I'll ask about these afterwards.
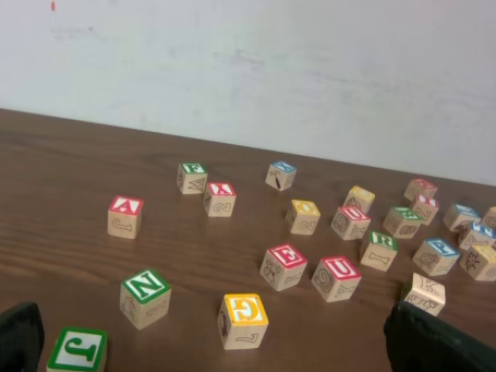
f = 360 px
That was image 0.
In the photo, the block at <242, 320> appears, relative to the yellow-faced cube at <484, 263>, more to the left.
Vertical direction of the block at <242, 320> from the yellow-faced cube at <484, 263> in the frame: down
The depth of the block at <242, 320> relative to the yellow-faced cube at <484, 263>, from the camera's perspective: closer.
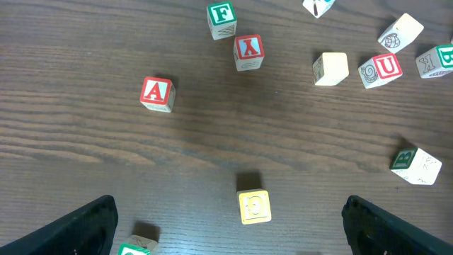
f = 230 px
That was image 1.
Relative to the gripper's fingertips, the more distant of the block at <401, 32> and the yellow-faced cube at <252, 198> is the block.
